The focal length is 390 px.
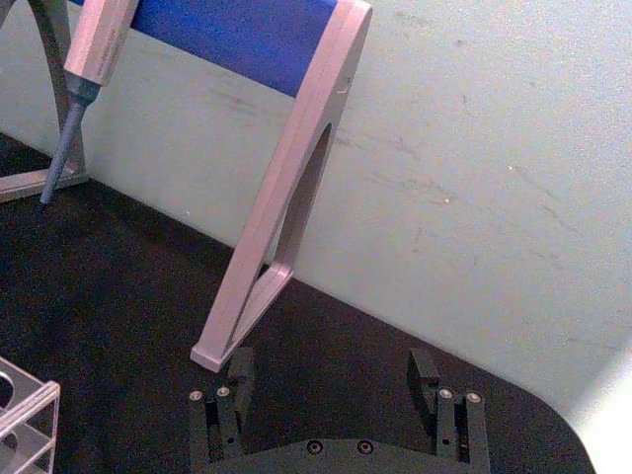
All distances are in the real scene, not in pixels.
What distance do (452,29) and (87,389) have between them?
0.395 meters

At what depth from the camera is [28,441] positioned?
180 mm

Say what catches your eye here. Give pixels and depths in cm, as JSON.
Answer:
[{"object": "table", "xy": [334, 367], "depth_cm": 34.4}]

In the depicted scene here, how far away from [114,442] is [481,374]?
0.348 m

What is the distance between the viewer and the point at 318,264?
0.440 m

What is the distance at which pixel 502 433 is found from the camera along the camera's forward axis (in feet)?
1.139

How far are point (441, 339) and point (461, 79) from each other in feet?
0.876

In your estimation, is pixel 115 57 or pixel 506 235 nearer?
pixel 115 57

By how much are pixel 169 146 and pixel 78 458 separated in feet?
1.074

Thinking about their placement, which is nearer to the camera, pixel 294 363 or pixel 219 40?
pixel 219 40

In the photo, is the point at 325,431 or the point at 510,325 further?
the point at 510,325

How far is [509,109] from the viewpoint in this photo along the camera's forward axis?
1.124ft

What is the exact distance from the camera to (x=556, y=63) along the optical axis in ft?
1.056

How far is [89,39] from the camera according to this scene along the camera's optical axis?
0.840 feet

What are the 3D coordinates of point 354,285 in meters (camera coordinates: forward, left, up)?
(0.438, -0.045, -0.055)

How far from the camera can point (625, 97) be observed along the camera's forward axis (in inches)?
12.50

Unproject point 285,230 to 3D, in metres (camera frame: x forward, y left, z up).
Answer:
(0.388, 0.028, 0.007)

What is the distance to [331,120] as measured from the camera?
287 mm
